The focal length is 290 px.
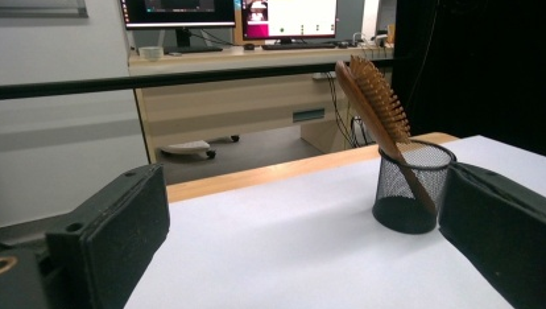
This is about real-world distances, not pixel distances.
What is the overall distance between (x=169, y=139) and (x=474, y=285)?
4.585ft

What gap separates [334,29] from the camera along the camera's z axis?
186.2 cm

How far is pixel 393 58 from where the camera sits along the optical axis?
4.561 ft

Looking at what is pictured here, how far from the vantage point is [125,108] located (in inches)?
50.75

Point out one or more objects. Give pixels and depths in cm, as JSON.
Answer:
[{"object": "light wood desk", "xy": [256, 97], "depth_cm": 153.7}, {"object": "black horizontal bar", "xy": [156, 81], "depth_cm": 102.7}]

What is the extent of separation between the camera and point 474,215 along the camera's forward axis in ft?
0.259

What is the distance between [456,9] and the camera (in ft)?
4.445

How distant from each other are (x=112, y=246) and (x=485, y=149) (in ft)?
2.370

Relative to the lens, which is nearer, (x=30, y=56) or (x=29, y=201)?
(x=30, y=56)

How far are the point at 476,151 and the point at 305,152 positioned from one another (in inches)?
61.03

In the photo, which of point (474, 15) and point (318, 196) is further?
point (474, 15)

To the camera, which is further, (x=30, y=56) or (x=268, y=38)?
(x=268, y=38)

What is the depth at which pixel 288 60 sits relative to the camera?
4.894 ft

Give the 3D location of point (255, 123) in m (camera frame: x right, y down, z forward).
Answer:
(-0.099, -0.173, 1.605)

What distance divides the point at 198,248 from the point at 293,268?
11.8 cm

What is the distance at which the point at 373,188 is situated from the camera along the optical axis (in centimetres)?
47.0

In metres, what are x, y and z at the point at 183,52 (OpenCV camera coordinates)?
(-0.468, -0.538, 1.503)

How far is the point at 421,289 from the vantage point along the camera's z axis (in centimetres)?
28.8
